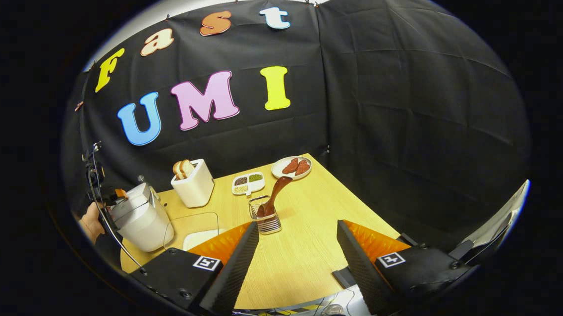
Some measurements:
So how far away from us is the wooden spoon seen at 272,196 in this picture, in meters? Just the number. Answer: 0.439
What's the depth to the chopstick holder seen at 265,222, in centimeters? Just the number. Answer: 42.3
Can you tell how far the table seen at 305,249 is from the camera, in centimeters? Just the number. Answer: 37.1
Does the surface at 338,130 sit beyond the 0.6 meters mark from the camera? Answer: Yes
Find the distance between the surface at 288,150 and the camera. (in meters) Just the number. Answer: 1.062
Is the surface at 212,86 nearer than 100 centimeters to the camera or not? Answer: Yes
